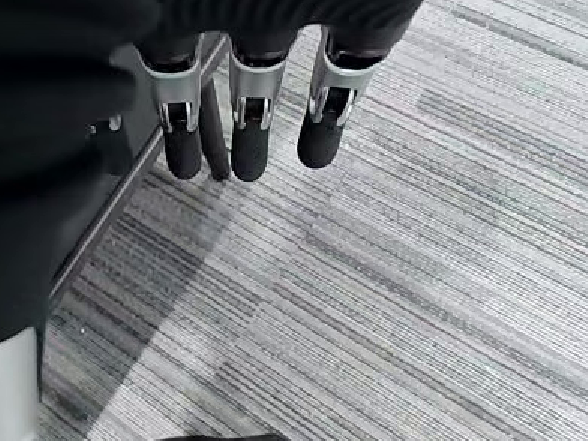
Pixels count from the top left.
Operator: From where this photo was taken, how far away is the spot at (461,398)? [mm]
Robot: About 528 mm from the camera.
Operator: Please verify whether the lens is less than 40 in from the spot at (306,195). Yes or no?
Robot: Yes
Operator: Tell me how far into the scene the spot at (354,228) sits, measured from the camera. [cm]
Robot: Maybe 59.2 cm.
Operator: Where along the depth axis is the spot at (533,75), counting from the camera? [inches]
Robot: Somewhere near 25.9 in.
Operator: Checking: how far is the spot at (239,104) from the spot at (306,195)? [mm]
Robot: About 433 mm.
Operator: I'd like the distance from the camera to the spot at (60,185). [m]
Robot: It's 0.062 m away.
